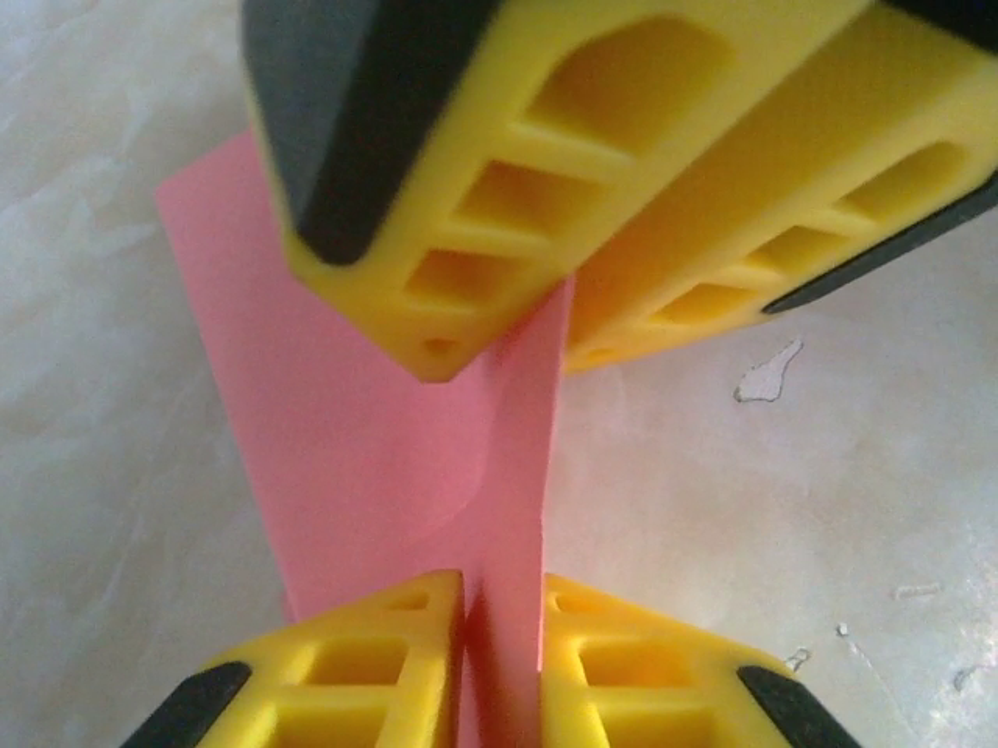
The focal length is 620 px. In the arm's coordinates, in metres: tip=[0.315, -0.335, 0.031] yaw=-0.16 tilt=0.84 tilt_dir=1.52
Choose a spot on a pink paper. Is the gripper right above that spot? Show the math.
Pink paper: pixel (390, 479)
Going straight down, the gripper lands at: (494, 603)
Offset right in the image ≈ -0.022 m
Offset up in the image ≈ 0.023 m
Image right, in the arm's axes = (cos(yaw), sin(yaw)) = (cos(-0.16), sin(-0.16)) = (0.987, -0.159)
Image up, in the arm's axes = (-sin(yaw), cos(yaw)) = (0.159, 0.987)
Move = offset right × image right + offset up × image up = -0.022 × (0.987, -0.159) + 0.023 × (0.159, 0.987) = (-0.018, 0.026) m
Goal = tip + move = (0.315, -0.335) + (-0.018, 0.026) = (0.297, -0.309) m
Distance to move = √((-0.018)² + 0.026²) = 0.032 m
Lined up (within 0.02 m)? 0.032 ≥ 0.02, so no
